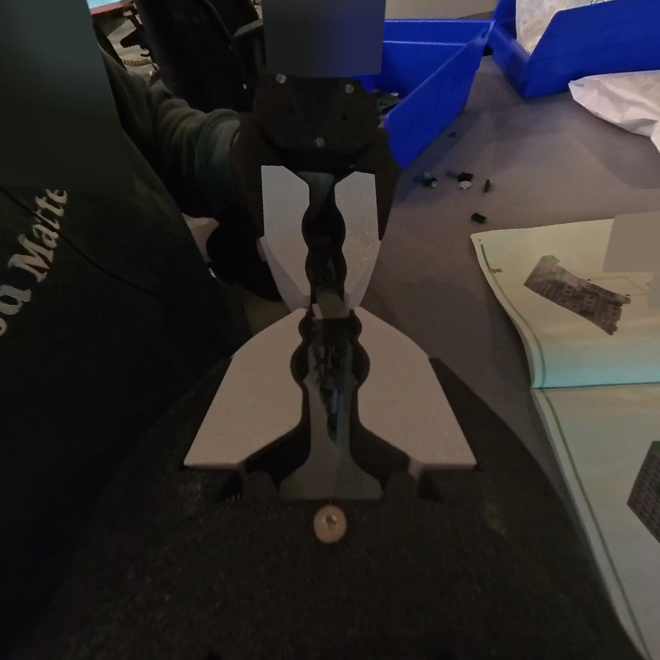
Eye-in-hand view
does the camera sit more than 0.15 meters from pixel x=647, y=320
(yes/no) yes
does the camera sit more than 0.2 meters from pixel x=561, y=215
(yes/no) yes
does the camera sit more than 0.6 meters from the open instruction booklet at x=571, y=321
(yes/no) no
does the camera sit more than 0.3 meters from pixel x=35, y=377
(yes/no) no
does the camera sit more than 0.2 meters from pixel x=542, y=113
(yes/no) yes
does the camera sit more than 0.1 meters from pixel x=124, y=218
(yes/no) yes
